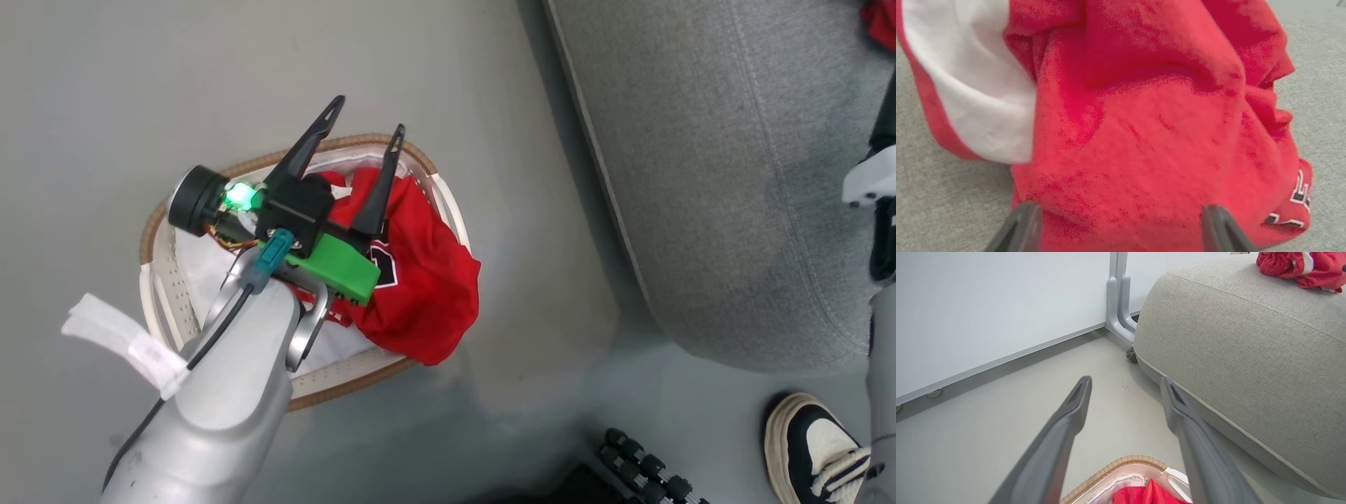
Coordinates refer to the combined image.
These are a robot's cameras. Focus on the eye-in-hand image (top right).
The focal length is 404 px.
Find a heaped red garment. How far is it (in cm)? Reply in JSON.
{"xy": [1115, 93], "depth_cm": 12.3}
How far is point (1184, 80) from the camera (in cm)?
12.3
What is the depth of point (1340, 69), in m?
0.326
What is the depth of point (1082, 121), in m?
0.123
